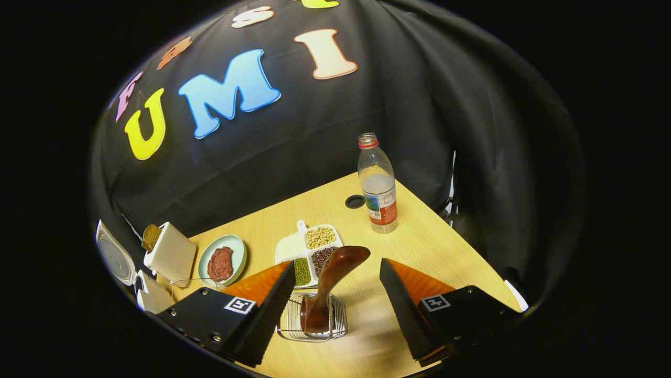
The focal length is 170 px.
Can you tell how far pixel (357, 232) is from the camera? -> 34.0 cm
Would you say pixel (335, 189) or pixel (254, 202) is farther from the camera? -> pixel (254, 202)
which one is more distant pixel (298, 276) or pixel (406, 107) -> pixel (406, 107)
